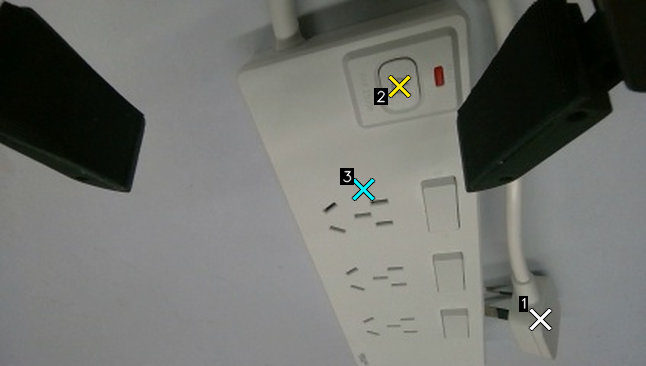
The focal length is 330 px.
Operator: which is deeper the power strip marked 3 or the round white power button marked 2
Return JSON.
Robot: {"result": "power strip"}
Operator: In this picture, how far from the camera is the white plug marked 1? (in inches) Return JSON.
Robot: {"result_in": 7}
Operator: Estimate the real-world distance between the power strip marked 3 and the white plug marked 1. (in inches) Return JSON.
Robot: {"result_in": 5}
